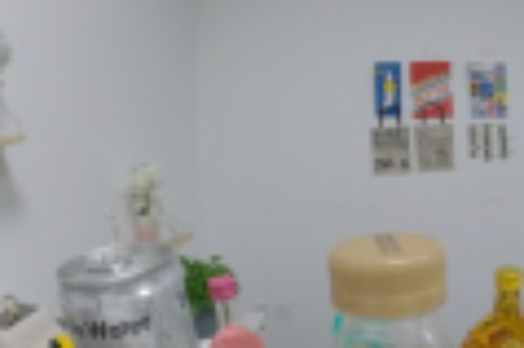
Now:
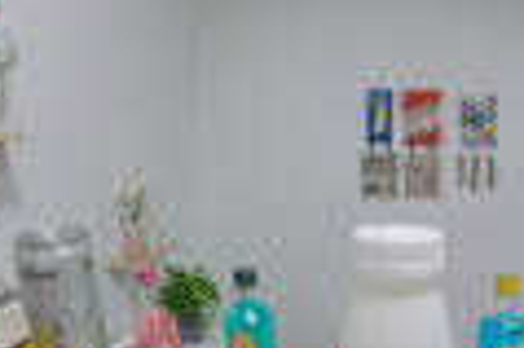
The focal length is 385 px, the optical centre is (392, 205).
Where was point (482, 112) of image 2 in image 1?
[491, 81]
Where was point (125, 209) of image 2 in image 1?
[134, 203]
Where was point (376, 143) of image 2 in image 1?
[385, 117]
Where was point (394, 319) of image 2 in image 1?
out of view
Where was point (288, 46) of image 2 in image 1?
[289, 23]
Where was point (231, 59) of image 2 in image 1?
[230, 40]
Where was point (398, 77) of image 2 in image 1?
[405, 50]
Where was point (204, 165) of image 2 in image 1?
[209, 150]
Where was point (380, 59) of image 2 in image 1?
[385, 32]
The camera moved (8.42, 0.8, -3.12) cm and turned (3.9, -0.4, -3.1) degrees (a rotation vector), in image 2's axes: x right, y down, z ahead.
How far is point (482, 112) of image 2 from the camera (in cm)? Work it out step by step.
Match in image 1: (491, 81)
Lens distortion: too large to triangulate
Depth by eye: about 196.1 cm
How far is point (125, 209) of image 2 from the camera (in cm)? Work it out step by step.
Match in image 1: (134, 203)
Lens distortion: too large to triangulate
Depth by eye: about 121.6 cm
